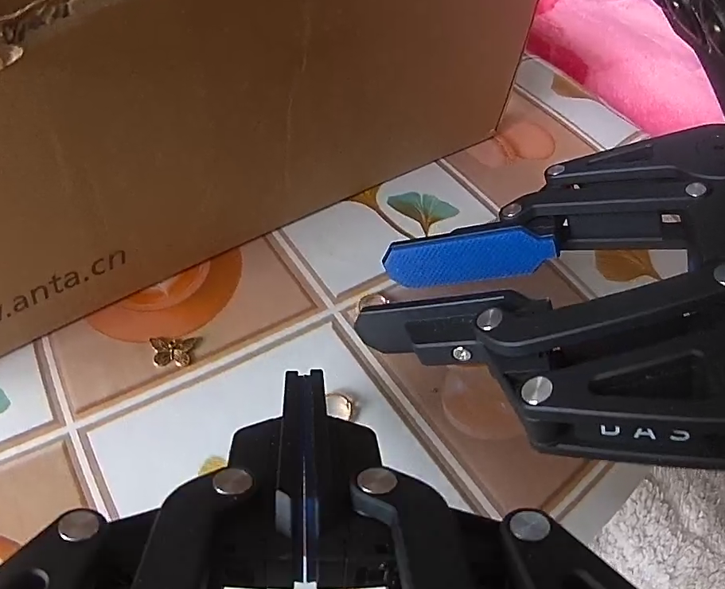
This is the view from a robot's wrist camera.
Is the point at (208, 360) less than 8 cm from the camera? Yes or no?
no
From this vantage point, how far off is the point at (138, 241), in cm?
Its depth is about 14.4 cm.
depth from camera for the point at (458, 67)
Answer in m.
Maybe 0.188 m.
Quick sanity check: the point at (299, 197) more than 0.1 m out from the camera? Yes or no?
yes
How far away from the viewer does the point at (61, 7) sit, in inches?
Close to 3.0 in.
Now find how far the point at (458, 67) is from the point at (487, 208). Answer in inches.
They're about 2.5 in apart.
